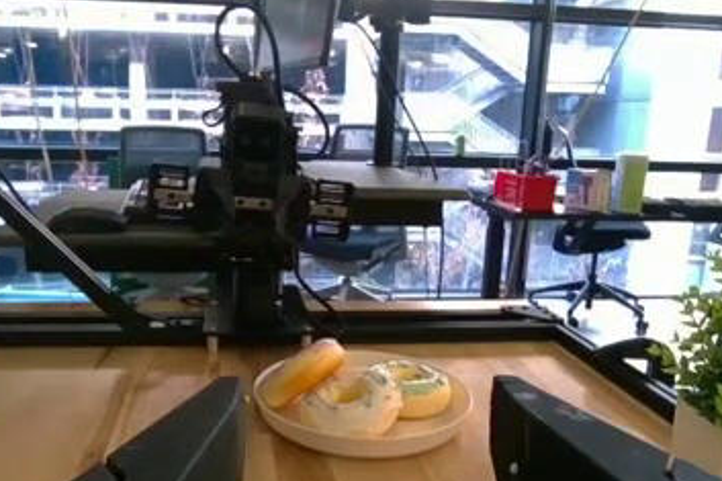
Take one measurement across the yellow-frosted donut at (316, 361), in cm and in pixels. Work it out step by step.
True size ≈ 8.1 cm
Opposite edges: (260, 400), (340, 347)
Size in the image = sqrt((340 - 260)^2 + (400 - 347)^2) = 96 px
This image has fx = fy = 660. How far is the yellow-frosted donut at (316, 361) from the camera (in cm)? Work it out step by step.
Distance from the camera = focal length * true size / size in the image = 660 * 8.1 / 96 = 55.7 cm
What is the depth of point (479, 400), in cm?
63.1
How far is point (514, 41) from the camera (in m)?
3.421
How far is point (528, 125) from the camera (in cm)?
350.0
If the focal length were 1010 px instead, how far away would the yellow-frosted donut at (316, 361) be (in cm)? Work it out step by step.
Distance from the camera = focal length * true size / size in the image = 1010 * 8.1 / 96 = 85.2 cm
